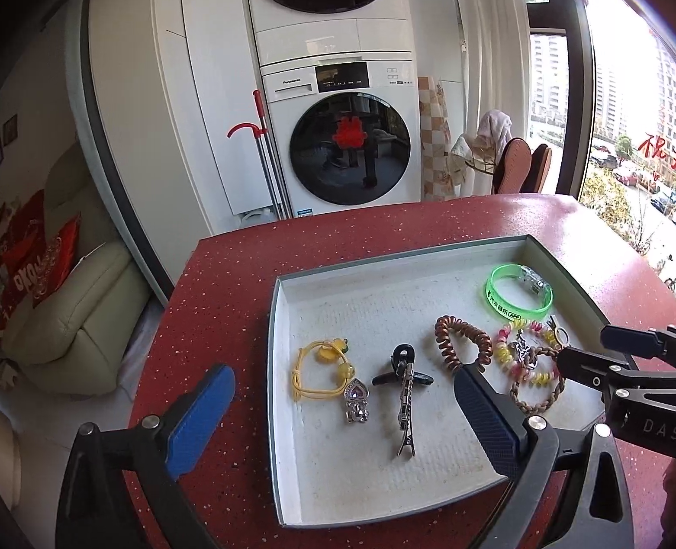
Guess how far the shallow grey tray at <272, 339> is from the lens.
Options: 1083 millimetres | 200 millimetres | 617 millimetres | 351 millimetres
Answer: 200 millimetres
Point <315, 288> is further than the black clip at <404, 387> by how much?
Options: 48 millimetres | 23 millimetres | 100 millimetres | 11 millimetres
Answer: 100 millimetres
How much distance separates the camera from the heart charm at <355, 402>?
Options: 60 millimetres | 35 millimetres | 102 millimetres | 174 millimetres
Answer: 174 millimetres
